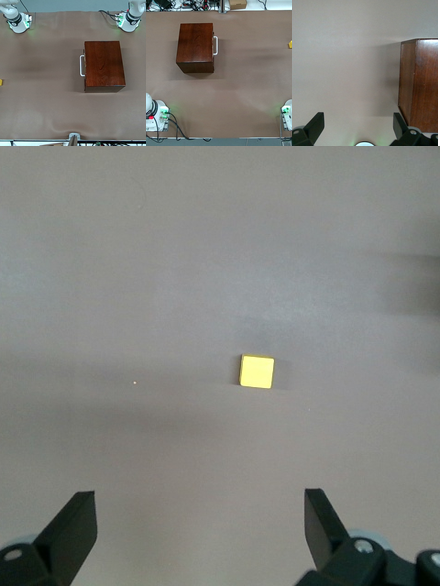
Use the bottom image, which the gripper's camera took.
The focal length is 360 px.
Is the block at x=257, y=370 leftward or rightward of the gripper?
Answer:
right
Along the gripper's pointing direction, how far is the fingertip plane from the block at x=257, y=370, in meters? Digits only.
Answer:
0.415
